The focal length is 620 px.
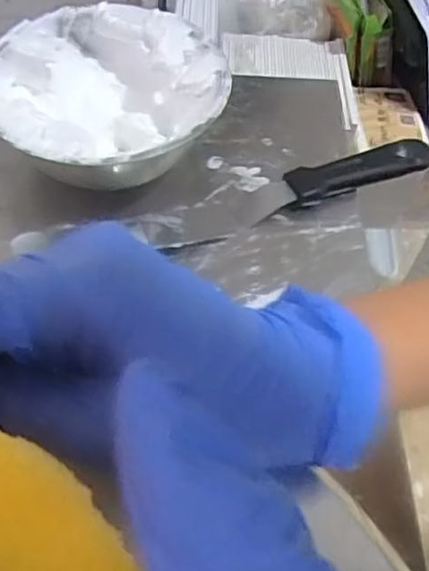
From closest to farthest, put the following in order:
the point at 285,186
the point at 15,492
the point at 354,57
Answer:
the point at 15,492 → the point at 285,186 → the point at 354,57

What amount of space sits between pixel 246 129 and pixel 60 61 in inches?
6.02

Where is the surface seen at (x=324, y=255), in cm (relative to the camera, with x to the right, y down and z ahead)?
(7.4, -2.1, 42.5)

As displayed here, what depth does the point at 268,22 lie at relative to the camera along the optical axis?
719 millimetres

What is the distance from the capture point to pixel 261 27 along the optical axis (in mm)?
718

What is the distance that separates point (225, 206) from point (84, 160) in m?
0.12

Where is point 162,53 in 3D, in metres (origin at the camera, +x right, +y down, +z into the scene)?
(-0.037, -0.167, 0.437)

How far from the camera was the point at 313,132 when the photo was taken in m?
0.49

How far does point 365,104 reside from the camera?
702 millimetres

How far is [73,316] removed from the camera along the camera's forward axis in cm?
14.9

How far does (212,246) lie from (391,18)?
0.40 meters

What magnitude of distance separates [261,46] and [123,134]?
31.6 cm

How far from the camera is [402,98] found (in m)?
0.72

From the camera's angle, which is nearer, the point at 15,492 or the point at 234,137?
the point at 15,492

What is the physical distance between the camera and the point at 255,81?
52.3cm

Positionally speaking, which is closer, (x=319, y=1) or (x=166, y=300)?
(x=166, y=300)

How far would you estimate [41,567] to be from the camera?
8.5cm

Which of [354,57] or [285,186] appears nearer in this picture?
[285,186]

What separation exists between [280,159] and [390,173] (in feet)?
0.27

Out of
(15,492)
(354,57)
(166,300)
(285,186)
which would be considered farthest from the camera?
(354,57)

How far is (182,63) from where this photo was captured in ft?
1.42

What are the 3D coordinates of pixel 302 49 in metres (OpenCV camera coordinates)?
(0.099, -0.268, 0.698)

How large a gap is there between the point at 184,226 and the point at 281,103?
15.9 cm
